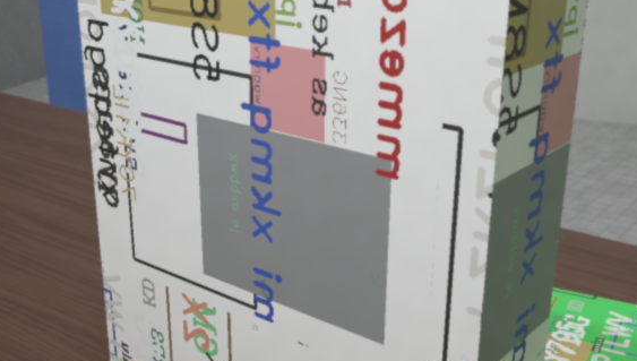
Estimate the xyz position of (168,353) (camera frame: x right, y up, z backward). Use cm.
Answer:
(-6.4, -7.4, -36.4)

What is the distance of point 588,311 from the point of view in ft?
1.683

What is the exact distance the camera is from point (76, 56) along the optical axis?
1.717m

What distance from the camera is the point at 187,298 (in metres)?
0.346

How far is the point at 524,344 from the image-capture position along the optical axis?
29.2 centimetres

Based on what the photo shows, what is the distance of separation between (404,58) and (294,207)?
7.1cm

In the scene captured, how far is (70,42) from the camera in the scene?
1.716m

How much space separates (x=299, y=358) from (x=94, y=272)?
1.006ft

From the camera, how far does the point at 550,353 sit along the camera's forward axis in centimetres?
46.7

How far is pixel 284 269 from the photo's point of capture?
30.6cm

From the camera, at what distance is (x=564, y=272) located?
0.591m

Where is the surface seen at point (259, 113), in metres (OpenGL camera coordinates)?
(-0.020, 0.023, -0.294)

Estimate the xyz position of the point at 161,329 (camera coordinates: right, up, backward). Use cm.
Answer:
(-6.7, -6.3, -36.3)

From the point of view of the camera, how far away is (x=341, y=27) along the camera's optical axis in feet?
0.863

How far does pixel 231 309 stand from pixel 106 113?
94 millimetres

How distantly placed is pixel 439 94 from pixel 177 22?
0.357 ft
